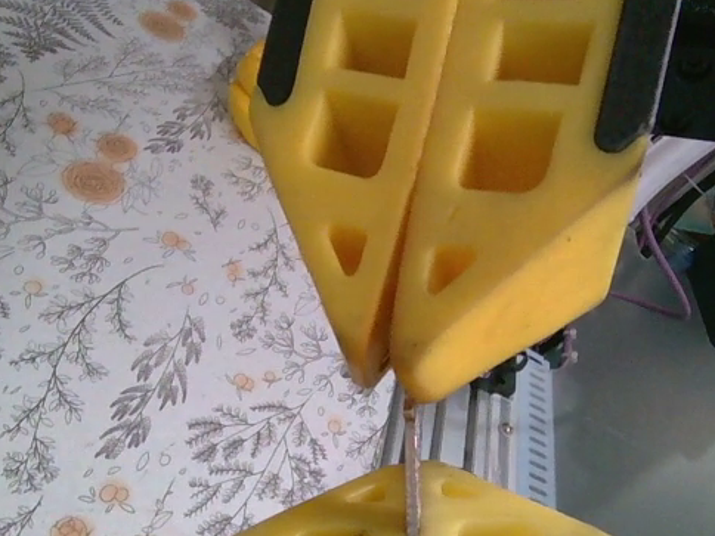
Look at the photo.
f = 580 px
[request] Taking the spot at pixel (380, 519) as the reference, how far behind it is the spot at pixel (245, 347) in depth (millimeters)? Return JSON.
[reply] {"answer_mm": 322}
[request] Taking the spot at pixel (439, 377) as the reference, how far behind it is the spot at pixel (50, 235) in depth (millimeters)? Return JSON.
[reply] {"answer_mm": 306}
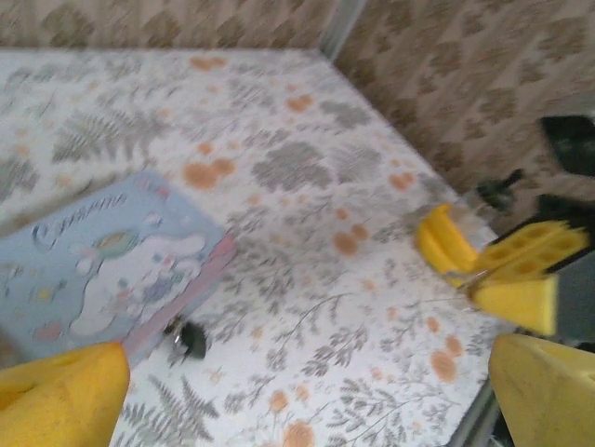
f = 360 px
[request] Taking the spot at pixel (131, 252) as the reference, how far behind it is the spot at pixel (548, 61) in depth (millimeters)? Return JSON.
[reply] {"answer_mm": 312}
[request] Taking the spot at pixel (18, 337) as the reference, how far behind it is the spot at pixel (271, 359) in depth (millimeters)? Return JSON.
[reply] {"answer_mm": 140}
